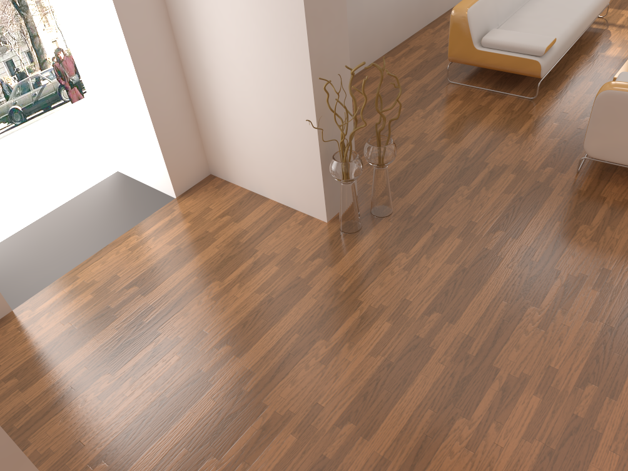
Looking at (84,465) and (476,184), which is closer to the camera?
(84,465)

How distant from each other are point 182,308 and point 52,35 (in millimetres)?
3330

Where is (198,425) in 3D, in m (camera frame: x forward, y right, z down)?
(2.61, -0.54, 0.89)

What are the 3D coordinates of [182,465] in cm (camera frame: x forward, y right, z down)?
(247, -59, 102)

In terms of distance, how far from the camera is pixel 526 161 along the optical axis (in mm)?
3964

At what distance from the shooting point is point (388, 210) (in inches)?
142

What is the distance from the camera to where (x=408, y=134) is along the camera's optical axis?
173 inches

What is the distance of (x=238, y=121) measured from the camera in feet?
11.9

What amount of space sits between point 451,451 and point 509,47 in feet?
11.2

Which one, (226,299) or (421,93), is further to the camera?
(421,93)

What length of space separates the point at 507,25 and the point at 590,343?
10.7ft

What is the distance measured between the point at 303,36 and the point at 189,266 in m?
1.54

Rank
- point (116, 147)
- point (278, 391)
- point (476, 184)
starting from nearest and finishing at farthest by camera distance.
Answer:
point (278, 391) → point (476, 184) → point (116, 147)

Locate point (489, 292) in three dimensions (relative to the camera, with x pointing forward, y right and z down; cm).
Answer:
(306, 97, 31)

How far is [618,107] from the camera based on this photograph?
334cm

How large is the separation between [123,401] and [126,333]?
0.45m

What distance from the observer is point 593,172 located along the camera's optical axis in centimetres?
379

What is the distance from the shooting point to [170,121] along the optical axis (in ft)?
12.3

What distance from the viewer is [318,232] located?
3.59 m

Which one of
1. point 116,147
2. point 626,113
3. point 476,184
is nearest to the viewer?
point 626,113

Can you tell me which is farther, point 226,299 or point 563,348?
point 226,299

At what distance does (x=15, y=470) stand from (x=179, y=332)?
39.2 inches

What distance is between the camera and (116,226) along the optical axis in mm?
4603
